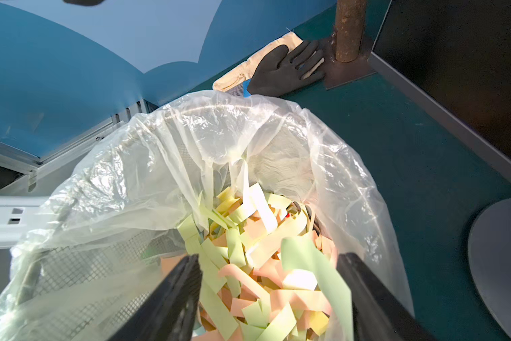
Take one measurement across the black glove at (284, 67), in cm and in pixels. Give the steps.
Physical size ≈ 17.3 cm
Edges: (250, 81), (322, 54)
Size in pixels = √((322 − 250)² + (81 − 54)²) = 77 px
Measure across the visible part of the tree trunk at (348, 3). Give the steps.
Physical size ≈ 5.4 cm
Edges: (337, 2), (366, 7)
Size in pixels = √((366 − 337)² + (7 − 2)²) = 29 px
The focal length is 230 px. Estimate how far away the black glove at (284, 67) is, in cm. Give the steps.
Depth = focal length × physical size ÷ size in pixels = 230 × 17.3 ÷ 77 = 51.7 cm
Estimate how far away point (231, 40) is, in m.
0.594
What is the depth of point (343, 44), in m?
0.482
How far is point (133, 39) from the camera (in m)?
0.497
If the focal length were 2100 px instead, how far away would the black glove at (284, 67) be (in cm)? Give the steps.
Depth = focal length × physical size ÷ size in pixels = 2100 × 17.3 ÷ 77 = 471.8 cm
